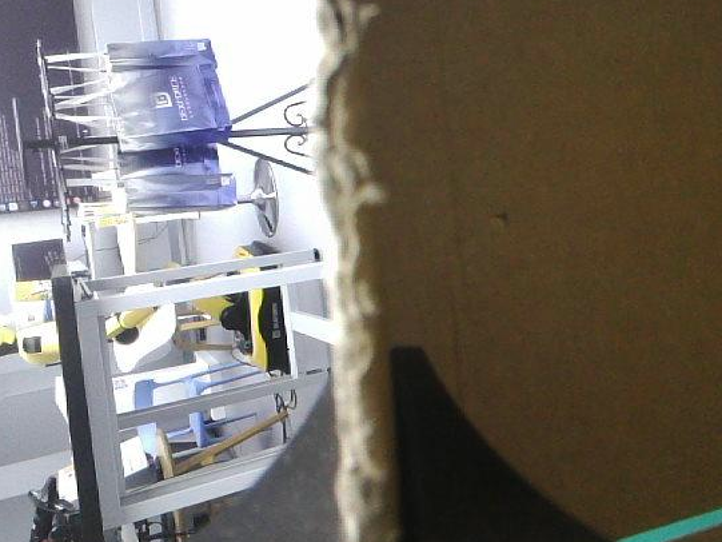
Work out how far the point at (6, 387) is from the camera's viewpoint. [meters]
4.0
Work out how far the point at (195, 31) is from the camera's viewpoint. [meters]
3.8
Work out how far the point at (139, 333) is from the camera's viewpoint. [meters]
3.0
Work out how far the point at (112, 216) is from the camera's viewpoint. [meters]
2.6
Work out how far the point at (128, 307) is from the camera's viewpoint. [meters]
1.7
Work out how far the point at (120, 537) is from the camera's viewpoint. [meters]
2.0
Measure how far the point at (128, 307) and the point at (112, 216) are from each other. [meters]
1.0
